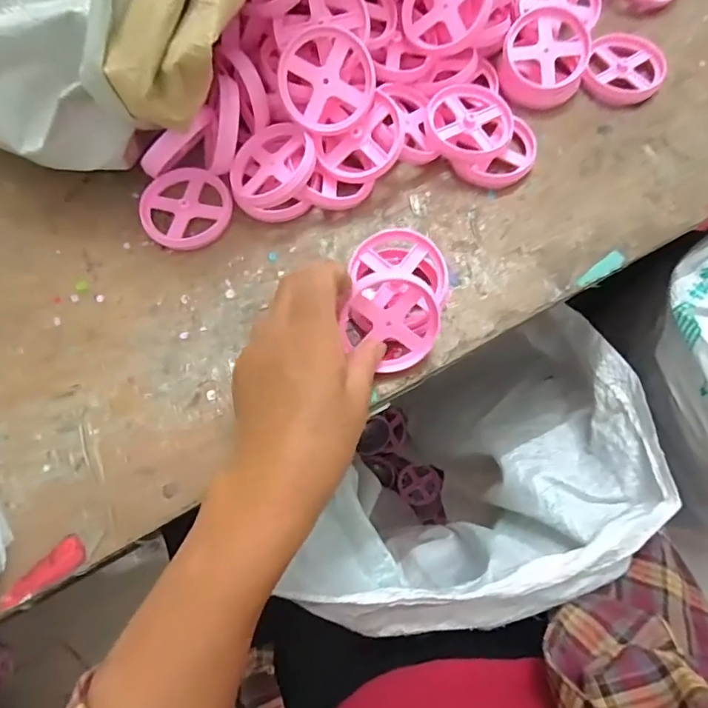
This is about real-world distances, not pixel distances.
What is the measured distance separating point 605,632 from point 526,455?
0.156 metres

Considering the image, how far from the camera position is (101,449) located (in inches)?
11.88

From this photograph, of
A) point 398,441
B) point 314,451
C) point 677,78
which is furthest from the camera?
point 398,441

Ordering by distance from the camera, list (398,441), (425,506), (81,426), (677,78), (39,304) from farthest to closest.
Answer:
(425,506), (398,441), (677,78), (39,304), (81,426)

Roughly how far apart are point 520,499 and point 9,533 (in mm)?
376

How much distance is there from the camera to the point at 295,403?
0.231m

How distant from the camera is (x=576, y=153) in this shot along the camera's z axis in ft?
1.229

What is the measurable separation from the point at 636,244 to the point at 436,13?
22.1cm

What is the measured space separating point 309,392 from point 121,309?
17.9cm

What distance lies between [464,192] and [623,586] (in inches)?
12.97

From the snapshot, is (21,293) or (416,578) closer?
(21,293)

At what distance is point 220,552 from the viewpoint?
8.66 inches

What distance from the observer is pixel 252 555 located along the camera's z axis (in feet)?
0.709

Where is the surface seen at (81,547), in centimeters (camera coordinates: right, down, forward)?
(-15.8, 11.3, 28.5)

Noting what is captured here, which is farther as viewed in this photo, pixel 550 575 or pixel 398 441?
pixel 398 441

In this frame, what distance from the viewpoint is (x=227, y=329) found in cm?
32.8

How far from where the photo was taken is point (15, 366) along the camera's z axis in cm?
32.3

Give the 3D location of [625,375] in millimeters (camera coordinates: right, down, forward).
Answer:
(231, 19, 416)

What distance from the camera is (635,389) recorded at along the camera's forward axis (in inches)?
16.17

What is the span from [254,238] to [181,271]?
56 mm

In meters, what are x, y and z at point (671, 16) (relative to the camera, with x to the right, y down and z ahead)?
(0.278, -0.296, 0.428)

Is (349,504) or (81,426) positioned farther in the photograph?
(349,504)

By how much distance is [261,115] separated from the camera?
1.138ft
